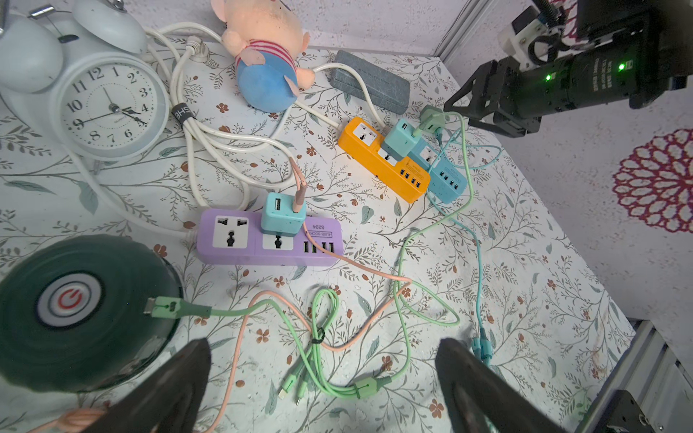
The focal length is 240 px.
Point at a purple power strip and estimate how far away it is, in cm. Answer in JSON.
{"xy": [232, 241], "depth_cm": 24.8}
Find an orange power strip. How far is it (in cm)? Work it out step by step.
Location: (400, 175)
Edges: (345, 127), (423, 193)
Size in the image = √((423 - 345)² + (193 - 127)²) = 102 px
True size ≈ 15.5 cm
Distance = focal length · true size / size in the image = 240 · 15.5 / 102 = 36.5 cm
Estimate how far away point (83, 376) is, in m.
0.12
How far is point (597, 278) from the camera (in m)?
0.47
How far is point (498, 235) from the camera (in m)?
0.43
